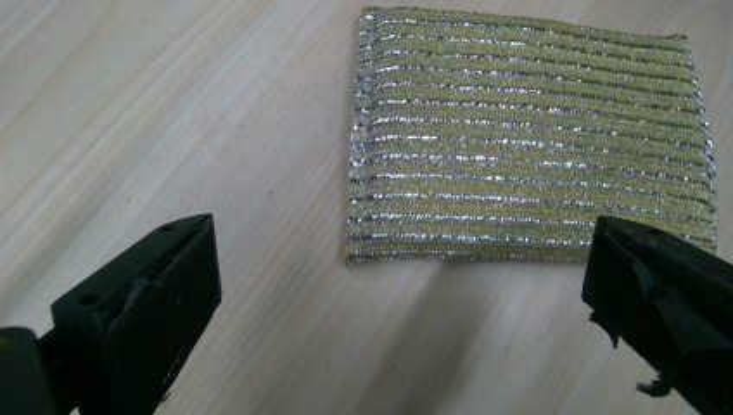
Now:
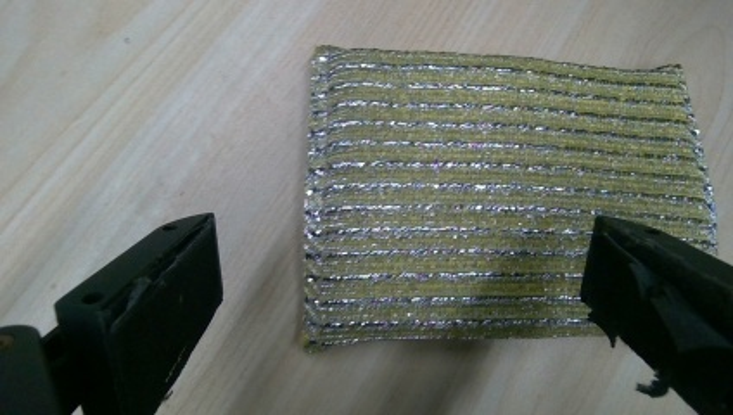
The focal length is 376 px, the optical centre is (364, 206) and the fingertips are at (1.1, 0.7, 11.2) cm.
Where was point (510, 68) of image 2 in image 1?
[534, 27]
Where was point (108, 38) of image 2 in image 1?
out of view
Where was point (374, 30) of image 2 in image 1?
out of view
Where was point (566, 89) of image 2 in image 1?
[583, 47]
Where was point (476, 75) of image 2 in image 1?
[504, 32]
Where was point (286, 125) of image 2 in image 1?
[334, 74]
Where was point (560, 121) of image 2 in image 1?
[578, 74]
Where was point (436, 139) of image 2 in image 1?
[469, 83]
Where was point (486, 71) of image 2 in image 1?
[513, 29]
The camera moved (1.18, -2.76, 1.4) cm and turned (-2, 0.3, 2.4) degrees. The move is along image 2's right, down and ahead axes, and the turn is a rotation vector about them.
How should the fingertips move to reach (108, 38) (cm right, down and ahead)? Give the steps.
Same point in image 1: out of view, so can't triangulate
Depth ≈ 12.3 cm
Right of the camera ≈ -8.5 cm
Down from the camera ≈ -5.6 cm
From the fingertips = (right, down, depth) − fingertips = (-8.5, -5.6, 12.3) − (1.1, 0.7, 11.2) = (-9.6, -6.3, 1.1) cm
Is that point where the fingertips would close? no
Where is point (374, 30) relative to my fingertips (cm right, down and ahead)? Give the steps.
Same point in image 1: out of view, so can't triangulate
Depth ≈ 13.0 cm
Right of the camera = (x − centre x) × depth ÷ focal length = (374 − 364) × 13.0 ÷ 376 = 0.3 cm
Down from the camera = (y − centre y) × depth ÷ focal length = (30 − 206) × 13.0 ÷ 376 = -6.1 cm
From the fingertips = (right, down, depth) − fingertips = (0.3, -6.1, 13.0) − (1.1, 0.7, 11.2) = (-0.8, -6.8, 1.8) cm
Is that point where the fingertips would close? no
